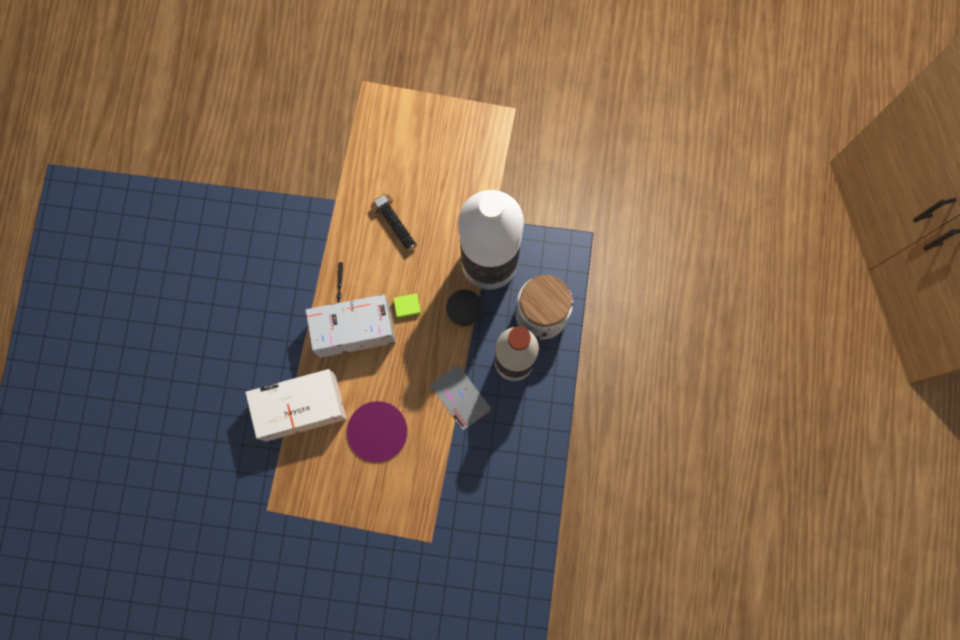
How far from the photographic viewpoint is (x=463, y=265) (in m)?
1.580

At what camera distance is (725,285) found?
245.6cm

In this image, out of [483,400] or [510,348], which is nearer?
[510,348]

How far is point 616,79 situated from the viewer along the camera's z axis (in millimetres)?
2548

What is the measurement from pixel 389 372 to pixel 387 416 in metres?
0.068

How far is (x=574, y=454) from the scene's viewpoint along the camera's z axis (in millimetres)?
2388

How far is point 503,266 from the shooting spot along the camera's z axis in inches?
58.75

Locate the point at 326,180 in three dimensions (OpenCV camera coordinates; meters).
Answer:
(-0.367, -0.334, 2.504)

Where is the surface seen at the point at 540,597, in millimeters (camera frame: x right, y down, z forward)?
(89, 410, 1547)

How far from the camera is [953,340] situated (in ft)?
7.046

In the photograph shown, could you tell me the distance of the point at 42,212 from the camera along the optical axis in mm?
1653

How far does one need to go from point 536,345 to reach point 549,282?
4.10 inches

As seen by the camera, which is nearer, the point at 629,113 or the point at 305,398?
the point at 305,398

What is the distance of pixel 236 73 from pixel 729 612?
5.622ft

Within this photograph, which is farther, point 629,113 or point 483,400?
point 629,113

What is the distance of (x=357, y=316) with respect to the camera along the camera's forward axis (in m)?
1.544

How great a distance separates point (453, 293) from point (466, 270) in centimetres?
4.1
